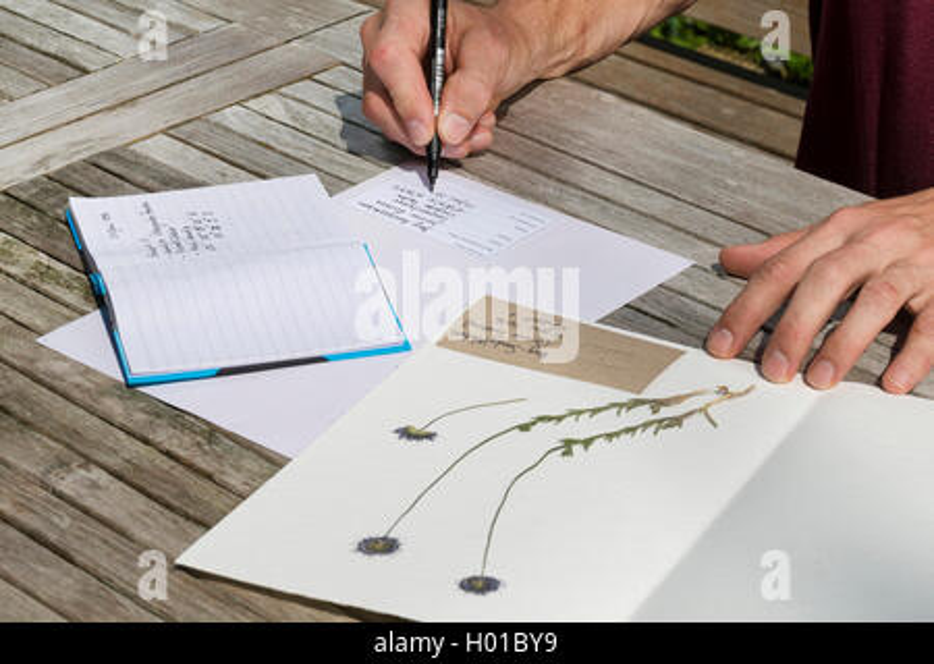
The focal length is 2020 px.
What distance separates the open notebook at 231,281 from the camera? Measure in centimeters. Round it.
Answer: 109 centimeters
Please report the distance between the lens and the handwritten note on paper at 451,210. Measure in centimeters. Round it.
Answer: 120 centimeters
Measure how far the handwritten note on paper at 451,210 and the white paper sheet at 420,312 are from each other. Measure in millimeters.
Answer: 125 millimeters
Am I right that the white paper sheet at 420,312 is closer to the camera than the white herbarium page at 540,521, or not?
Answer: no
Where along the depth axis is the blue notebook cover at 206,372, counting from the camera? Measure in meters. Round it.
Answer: 1.03 meters
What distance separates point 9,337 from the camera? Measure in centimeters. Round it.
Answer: 105 centimeters
